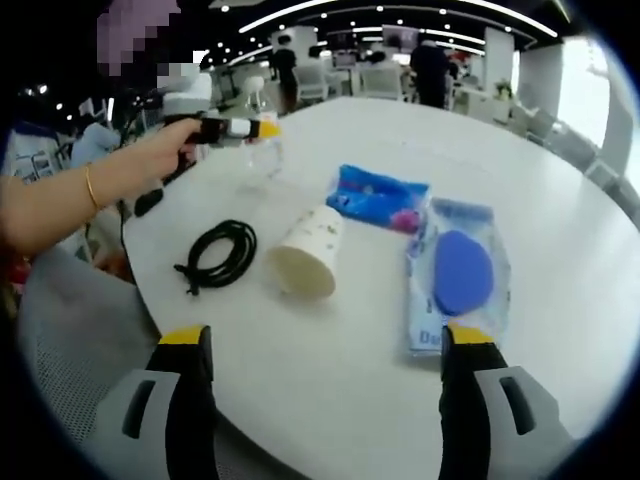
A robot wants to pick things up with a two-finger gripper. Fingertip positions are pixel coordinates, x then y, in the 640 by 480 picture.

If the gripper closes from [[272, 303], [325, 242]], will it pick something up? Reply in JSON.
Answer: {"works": false, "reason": "finger_hits_object"}

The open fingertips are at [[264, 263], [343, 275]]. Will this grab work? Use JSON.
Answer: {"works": true}

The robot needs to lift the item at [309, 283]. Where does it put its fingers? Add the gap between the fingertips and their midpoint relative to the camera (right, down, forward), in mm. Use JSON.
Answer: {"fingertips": [[278, 236], [362, 246]], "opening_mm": 89, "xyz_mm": [-6, 5, 214]}

